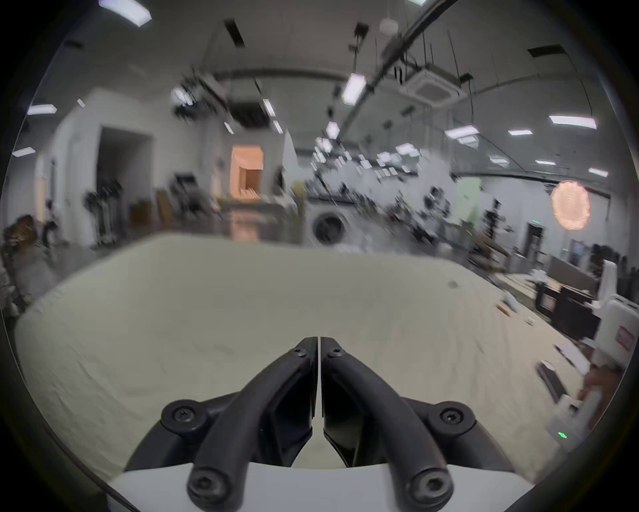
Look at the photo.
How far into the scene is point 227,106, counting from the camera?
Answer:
~160.8 inches.
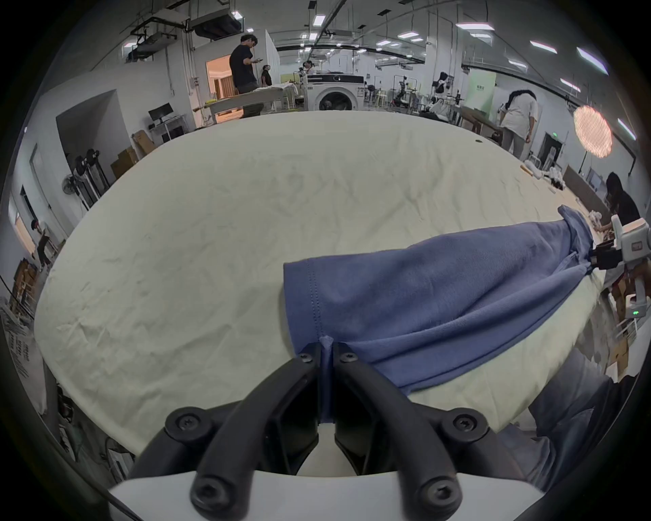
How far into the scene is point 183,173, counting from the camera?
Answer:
~12.9 inches.
